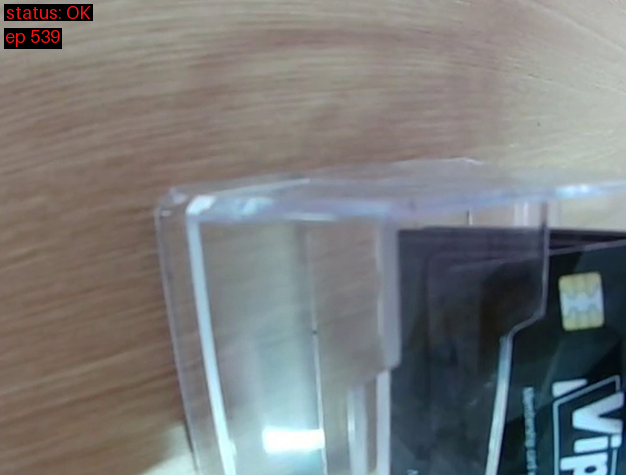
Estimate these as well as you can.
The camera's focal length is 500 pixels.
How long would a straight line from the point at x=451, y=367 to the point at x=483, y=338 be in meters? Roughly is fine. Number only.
0.01

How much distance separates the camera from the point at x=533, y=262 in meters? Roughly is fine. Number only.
0.09

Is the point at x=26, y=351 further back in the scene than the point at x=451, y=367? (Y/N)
N.

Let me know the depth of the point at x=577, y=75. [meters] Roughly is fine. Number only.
0.18

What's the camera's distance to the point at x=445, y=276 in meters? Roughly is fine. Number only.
0.10

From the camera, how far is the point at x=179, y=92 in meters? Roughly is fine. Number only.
0.09

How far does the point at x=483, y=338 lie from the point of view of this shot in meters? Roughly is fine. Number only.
0.10

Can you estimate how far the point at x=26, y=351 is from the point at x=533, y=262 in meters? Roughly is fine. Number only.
0.10

